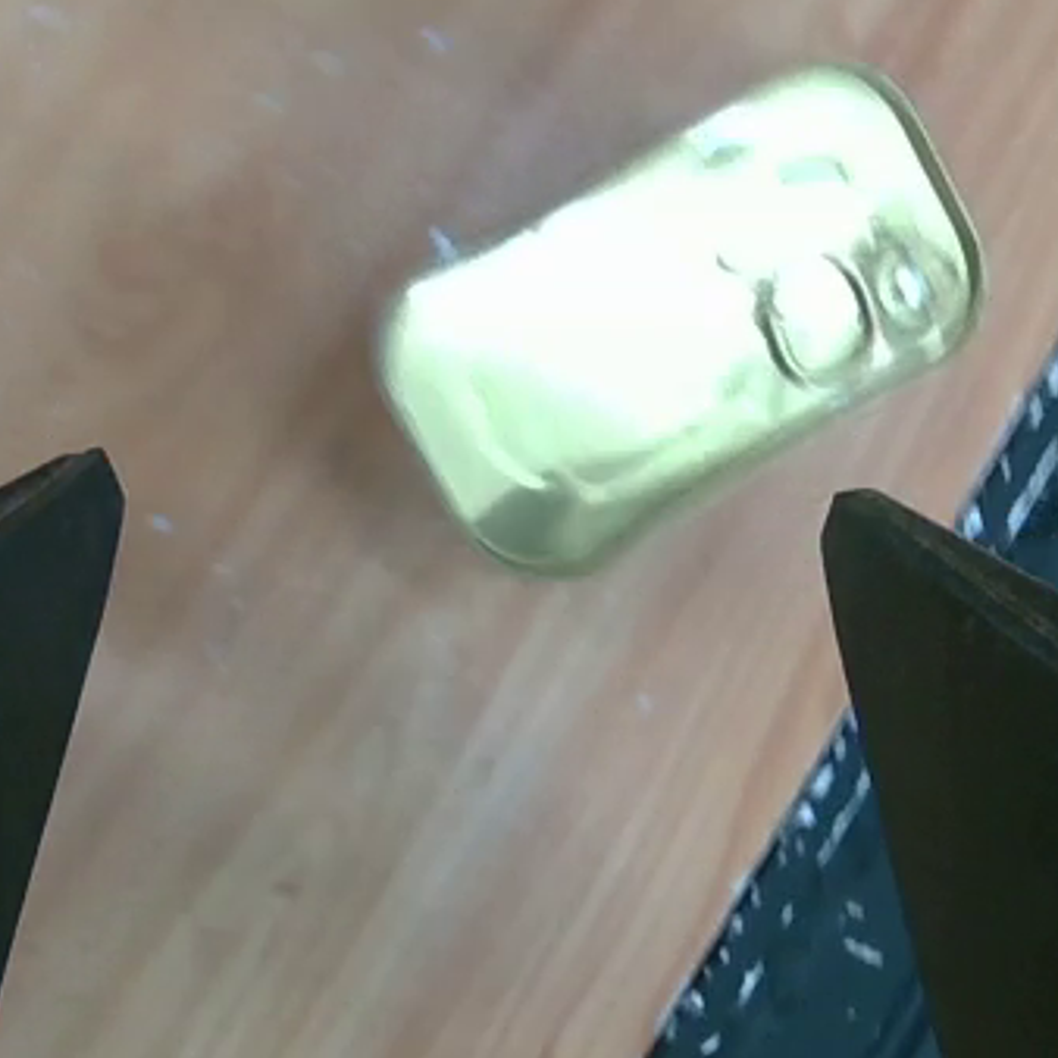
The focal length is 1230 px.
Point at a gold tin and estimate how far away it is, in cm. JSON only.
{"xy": [777, 267], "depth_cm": 20.3}
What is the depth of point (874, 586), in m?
0.132
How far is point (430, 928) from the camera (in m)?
0.239
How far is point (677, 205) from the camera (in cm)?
20.3
